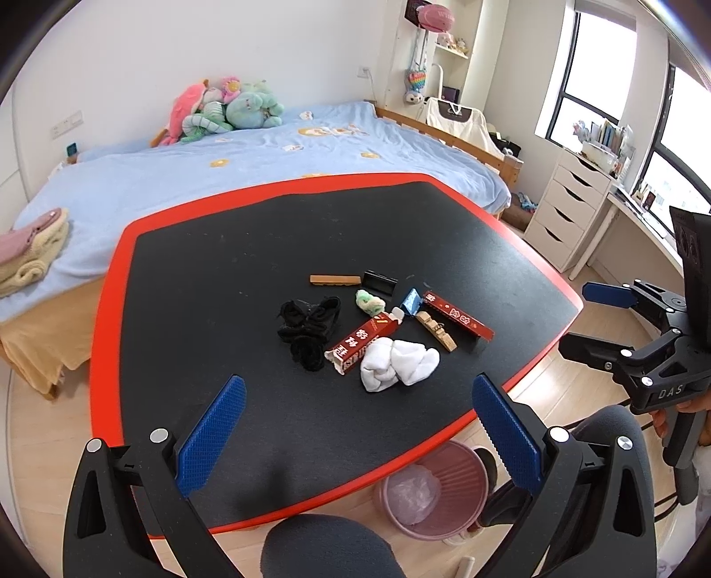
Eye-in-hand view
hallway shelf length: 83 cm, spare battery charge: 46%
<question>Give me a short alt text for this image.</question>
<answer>Gripper view of small items on a red-edged black table in a bright bedroom.</answer>
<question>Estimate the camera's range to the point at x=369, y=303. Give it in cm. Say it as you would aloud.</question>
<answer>twenty-nine centimetres</answer>
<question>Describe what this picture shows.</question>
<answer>A gripper's blue-padded jaws reach over a black table with a red edge holding wrappers, small dark and white cloth bundles and other little items, in a bedroom with a blue-covered bed.</answer>
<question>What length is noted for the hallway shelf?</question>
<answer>The hallway shelf is noted as 83 cm long.</answer>
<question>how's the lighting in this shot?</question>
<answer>Bright, with washed-out windows</answer>
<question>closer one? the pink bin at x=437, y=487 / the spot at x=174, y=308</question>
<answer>the spot at x=174, y=308</answer>
